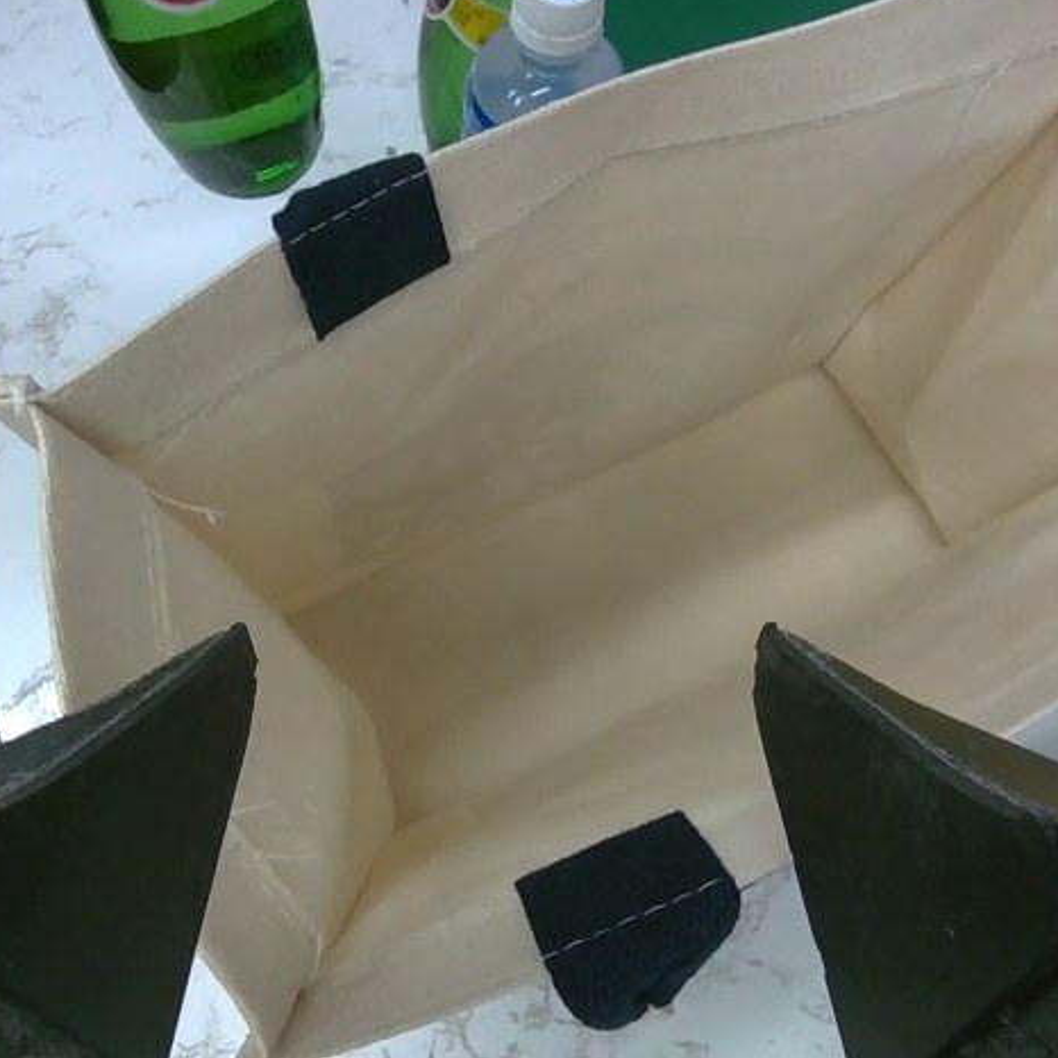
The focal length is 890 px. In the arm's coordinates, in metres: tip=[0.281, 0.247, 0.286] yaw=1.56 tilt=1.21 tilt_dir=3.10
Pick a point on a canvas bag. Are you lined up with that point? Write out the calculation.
Canvas bag: at (832, 328)
Where the gripper would land if lowered straight down: (461, 779)
Gap right in the image: about 0.167 m
Gap up in the image: about 0.198 m
Image right, in the arm's axes = (cos(yaw), sin(yaw)) = (cos(1.56), sin(1.56)) = (0.011, 1.000)
Image up, in the arm's axes = (-sin(yaw), cos(yaw)) = (-1.000, 0.011)
Move = gap right * image right + gap up * image up = 0.167 * (0.011, 1.000) + 0.198 * (-1.000, 0.011) = (-0.196, 0.169) m
Target = tip + move = (0.281, 0.247) + (-0.196, 0.169) = (0.085, 0.416) m
Distance to move = sqrt((-0.196)^2 + 0.169^2) = 0.259 m
Lined up (within 0.02 m)? 0.259 >= 0.02, so no
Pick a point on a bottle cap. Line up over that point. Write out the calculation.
Bottle cap: at (555, 21)
Where the gripper would land if lowered straight down: (461, 779)
Gap right in the image: about 0.022 m
Gap up in the image: about 0.220 m
Image right, in the arm's axes = (cos(yaw), sin(yaw)) = (cos(1.56), sin(1.56)) = (0.011, 1.000)
Image up, in the arm's axes = (-sin(yaw), cos(yaw)) = (-1.000, 0.011)
Move = gap right * image right + gap up * image up = 0.022 * (0.011, 1.000) + 0.220 * (-1.000, 0.011) = (-0.220, 0.024) m
Target = tip + move = (0.281, 0.247) + (-0.220, 0.024) = (0.061, 0.271) m
Distance to move = sqrt((-0.220)^2 + 0.024^2) = 0.221 m
Lined up before the move (within 0.02 m)? 0.221 >= 0.02, so no
